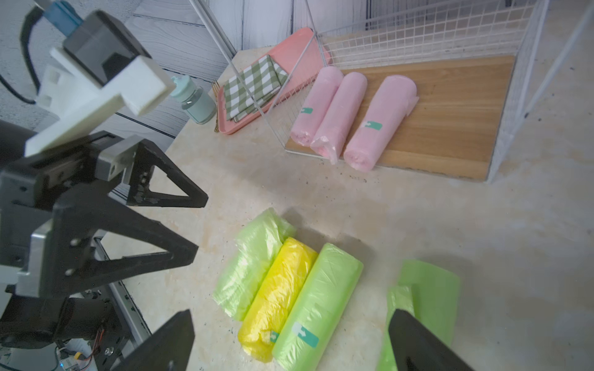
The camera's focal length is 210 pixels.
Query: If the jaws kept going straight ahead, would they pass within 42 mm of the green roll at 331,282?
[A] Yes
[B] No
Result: [B] No
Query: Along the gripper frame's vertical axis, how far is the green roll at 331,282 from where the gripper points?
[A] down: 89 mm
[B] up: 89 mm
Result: [A] down: 89 mm
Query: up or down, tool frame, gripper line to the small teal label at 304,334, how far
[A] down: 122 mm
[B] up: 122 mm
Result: [A] down: 122 mm
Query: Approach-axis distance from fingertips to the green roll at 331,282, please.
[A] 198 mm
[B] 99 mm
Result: [B] 99 mm
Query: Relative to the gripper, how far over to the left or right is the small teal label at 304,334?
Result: right: 10 mm
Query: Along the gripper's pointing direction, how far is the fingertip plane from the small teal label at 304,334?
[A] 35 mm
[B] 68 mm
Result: [B] 68 mm
